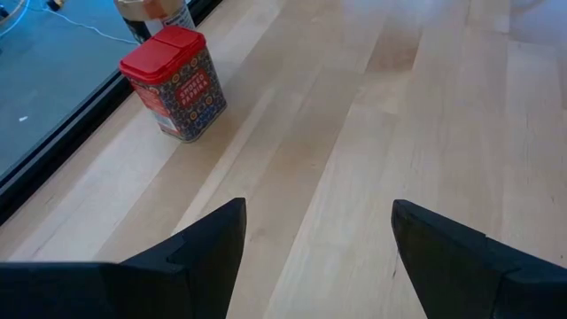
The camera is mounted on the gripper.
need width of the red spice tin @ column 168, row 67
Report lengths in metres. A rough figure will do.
about 0.07 metres
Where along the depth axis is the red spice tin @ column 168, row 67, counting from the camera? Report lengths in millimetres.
about 223 millimetres
